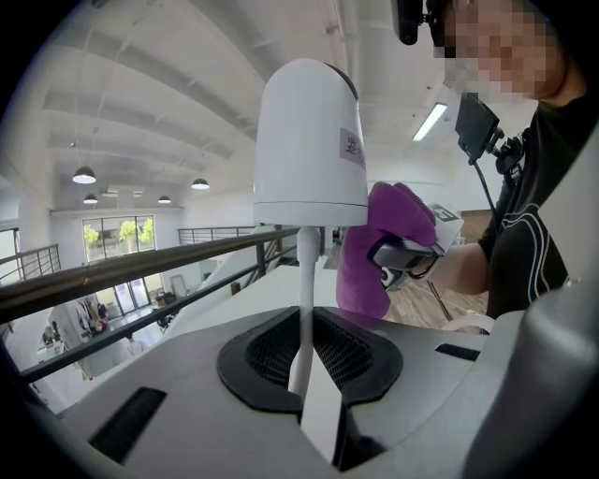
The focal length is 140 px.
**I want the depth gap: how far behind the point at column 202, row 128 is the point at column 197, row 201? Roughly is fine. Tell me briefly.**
Looks like 307 cm.

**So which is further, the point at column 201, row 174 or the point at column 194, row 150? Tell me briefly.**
The point at column 201, row 174.

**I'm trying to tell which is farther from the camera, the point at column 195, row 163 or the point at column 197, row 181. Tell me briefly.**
The point at column 195, row 163 is further.

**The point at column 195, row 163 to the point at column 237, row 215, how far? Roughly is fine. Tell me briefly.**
289 cm

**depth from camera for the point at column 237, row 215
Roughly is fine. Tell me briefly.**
Depth: 532 cm.

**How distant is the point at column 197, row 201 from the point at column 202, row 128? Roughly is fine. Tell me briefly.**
412 cm or so.

